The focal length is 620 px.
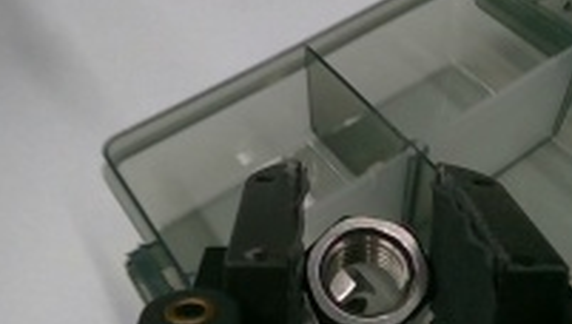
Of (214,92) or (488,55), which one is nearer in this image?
(214,92)

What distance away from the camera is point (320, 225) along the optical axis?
14.8 cm

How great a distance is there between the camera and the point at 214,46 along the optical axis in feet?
0.81

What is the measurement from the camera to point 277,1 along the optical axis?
262 millimetres

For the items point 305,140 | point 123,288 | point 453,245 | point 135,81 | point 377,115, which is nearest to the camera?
point 453,245

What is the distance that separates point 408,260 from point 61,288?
0.13 m

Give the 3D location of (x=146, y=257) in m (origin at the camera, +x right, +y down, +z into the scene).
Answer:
(-0.032, 0.022, 0.146)

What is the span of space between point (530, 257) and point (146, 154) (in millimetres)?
118

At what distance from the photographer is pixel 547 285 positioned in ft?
0.22

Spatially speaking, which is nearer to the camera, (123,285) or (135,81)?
(123,285)

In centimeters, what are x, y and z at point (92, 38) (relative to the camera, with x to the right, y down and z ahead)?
(-7.9, -5.1, 25.7)

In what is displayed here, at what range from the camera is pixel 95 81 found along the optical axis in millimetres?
240

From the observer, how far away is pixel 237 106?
0.18 meters

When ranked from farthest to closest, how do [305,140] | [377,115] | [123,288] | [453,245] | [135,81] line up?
[135,81] > [305,140] > [123,288] > [377,115] > [453,245]

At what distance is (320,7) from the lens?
10.14 inches

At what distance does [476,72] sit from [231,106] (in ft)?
0.32

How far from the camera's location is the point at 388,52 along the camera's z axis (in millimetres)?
203

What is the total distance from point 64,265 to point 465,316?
0.14 meters

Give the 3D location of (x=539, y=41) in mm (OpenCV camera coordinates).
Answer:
(79, -38, 189)

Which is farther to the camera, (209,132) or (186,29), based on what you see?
(186,29)

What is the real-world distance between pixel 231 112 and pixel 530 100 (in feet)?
0.28

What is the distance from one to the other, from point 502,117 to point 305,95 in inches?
2.33

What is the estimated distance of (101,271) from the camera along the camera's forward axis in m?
0.19
